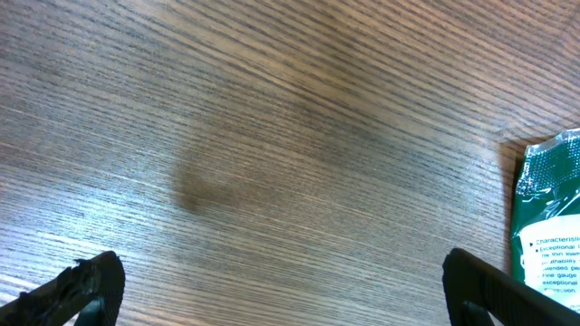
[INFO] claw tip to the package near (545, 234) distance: 0.133 m
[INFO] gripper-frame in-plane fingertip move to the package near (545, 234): right by 0.125 m, down by 0.021 m
